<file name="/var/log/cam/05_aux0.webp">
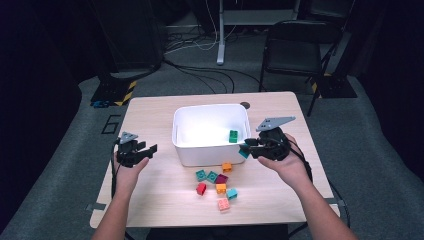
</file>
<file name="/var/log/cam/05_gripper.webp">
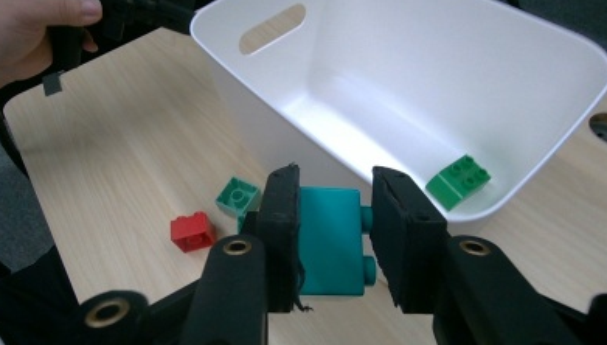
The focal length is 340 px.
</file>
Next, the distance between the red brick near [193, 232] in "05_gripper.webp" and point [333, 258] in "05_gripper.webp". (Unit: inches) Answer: 8.8
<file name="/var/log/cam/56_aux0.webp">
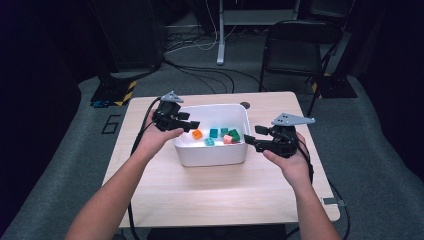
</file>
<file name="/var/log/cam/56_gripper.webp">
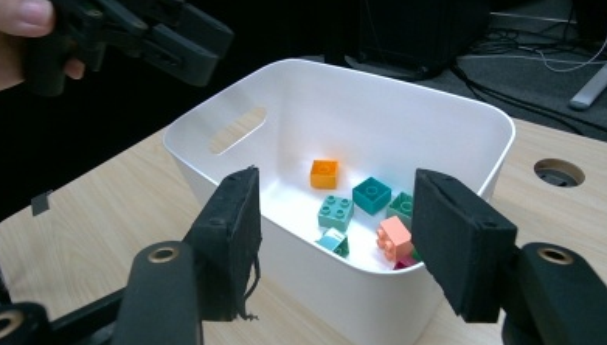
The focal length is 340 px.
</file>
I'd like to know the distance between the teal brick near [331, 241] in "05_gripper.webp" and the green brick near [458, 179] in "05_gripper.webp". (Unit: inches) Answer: 9.9
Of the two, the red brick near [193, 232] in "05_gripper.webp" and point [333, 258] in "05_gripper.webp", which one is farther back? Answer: red brick near [193, 232] in "05_gripper.webp"
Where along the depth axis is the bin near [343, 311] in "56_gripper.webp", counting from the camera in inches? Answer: 9.3
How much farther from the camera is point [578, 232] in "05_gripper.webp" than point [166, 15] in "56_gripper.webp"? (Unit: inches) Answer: 1.8
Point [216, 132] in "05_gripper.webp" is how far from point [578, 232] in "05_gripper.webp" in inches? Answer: 14.6
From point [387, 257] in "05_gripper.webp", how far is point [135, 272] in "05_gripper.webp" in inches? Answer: 11.4
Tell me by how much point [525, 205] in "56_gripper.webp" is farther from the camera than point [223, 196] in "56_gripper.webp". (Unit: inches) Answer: 11.1
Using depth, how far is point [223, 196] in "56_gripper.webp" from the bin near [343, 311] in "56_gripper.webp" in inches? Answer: 7.3
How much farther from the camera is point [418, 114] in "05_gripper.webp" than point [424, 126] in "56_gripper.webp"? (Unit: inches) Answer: 2.0
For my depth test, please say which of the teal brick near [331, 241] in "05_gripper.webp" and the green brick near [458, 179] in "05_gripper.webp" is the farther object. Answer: green brick
